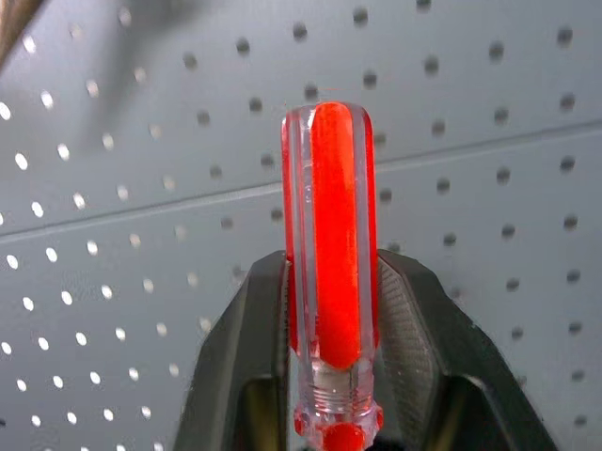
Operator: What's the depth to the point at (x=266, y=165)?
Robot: Approximately 16.6 centimeters
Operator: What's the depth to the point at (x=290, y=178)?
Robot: Approximately 9.5 centimeters
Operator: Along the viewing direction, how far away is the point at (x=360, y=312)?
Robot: Approximately 9.1 centimeters
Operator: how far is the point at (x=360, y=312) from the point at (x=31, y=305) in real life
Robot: Approximately 19.1 centimeters
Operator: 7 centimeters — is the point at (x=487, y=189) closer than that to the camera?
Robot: Nope
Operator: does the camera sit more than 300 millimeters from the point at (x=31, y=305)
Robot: Nope
